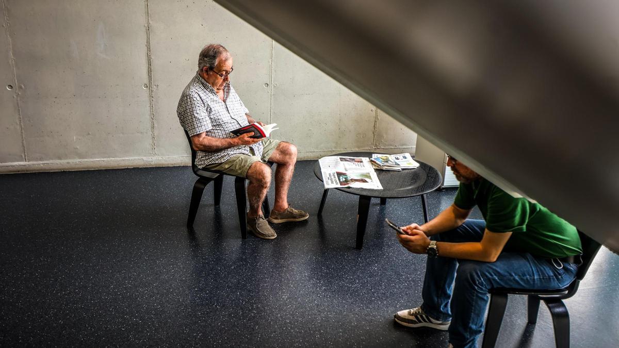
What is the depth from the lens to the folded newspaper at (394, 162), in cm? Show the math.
Edges: (371, 162), (417, 162)
True size parallel to the image plane ~ 34.3 cm
Apparent size = 417 - 371 = 46 px
Focal length ~ 480 px
Distance from the camera = focal length * true size / apparent size = 480 * 34.3 / 46 = 357.9 cm
